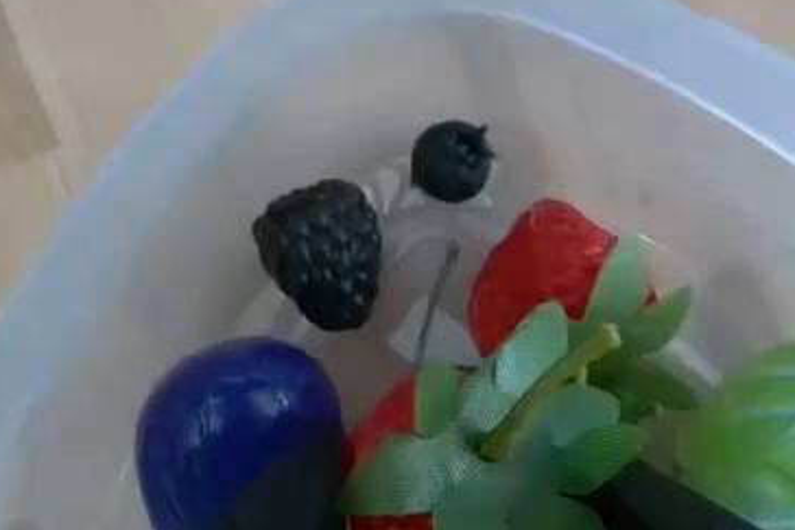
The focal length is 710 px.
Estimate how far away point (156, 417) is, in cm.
11.1
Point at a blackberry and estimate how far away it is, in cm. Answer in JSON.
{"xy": [322, 251], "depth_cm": 12.4}
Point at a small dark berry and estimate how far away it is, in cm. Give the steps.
Location: (446, 162)
Endpoints: (411, 161), (492, 161)
Apparent size = 492 - 411 = 81 px
Actual size ≈ 1.5 cm
Depth = focal length × actual size / apparent size = 710 × 1.5 / 81 = 13.1 cm
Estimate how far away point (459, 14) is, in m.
0.143
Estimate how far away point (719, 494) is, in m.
0.105
